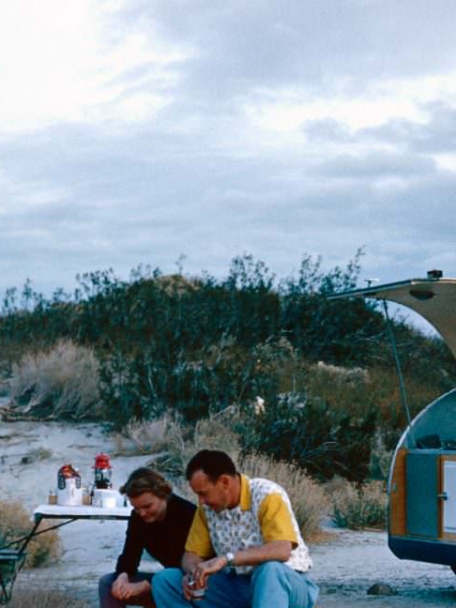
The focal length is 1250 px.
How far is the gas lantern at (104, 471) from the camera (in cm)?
942.2
